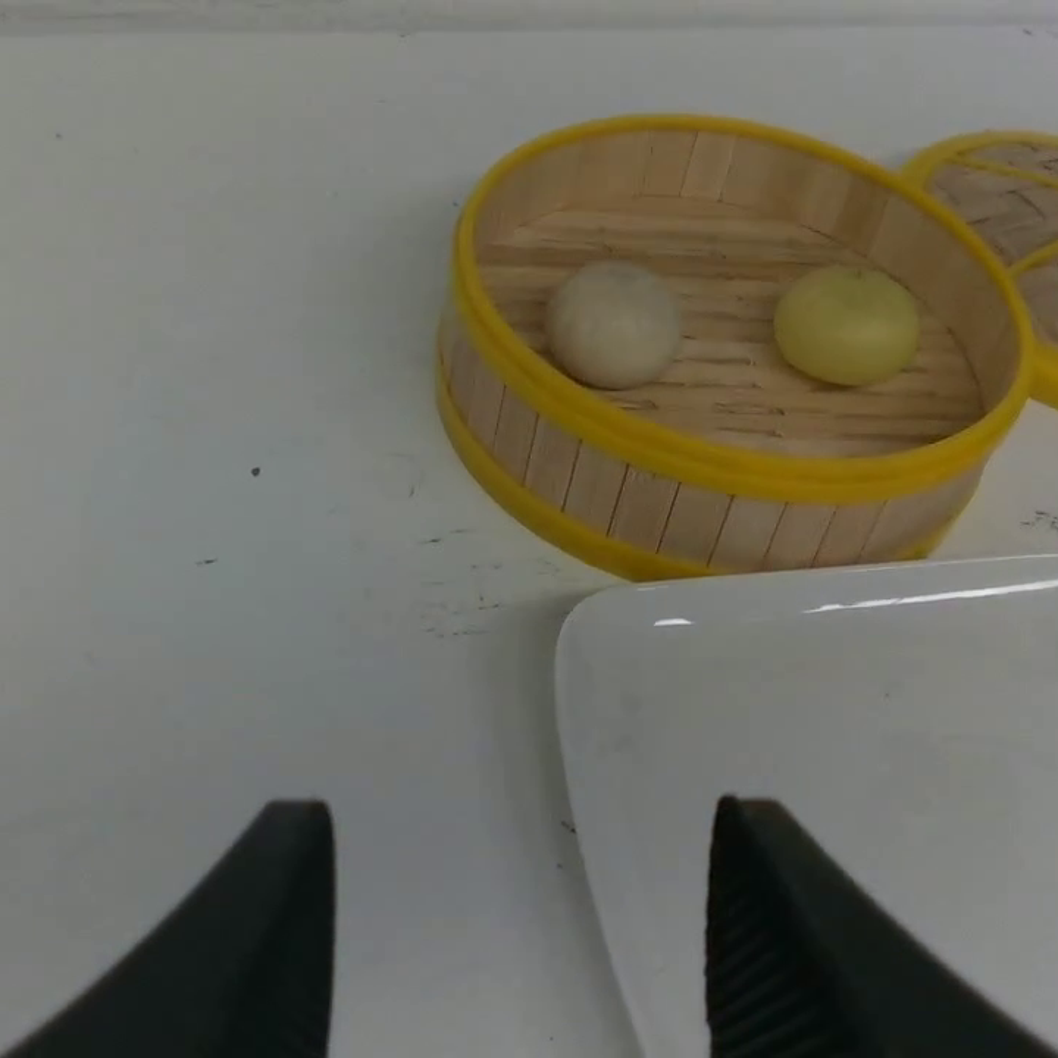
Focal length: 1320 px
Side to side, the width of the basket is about 230 millimetres.
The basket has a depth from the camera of 451 millimetres.
